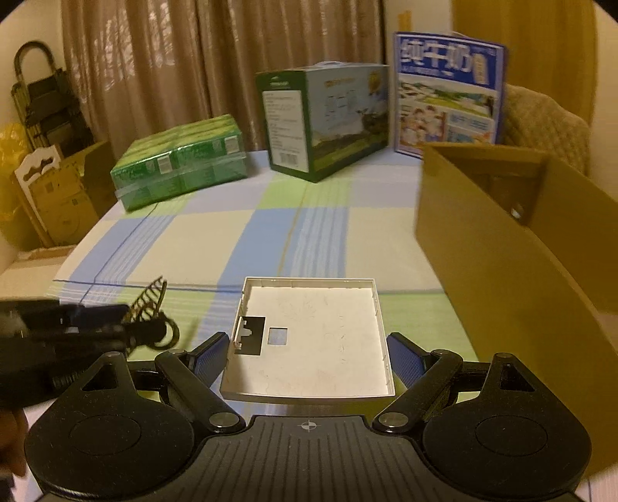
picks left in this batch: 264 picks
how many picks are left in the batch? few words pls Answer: 264 picks
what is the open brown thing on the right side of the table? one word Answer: box
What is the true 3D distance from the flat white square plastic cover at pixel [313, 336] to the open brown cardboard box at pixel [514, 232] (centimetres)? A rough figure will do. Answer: roughly 15 centimetres
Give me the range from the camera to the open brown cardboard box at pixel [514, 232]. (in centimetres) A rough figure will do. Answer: roughly 15 centimetres
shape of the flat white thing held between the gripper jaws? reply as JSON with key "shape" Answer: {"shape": "square"}
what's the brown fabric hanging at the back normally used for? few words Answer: covering a window
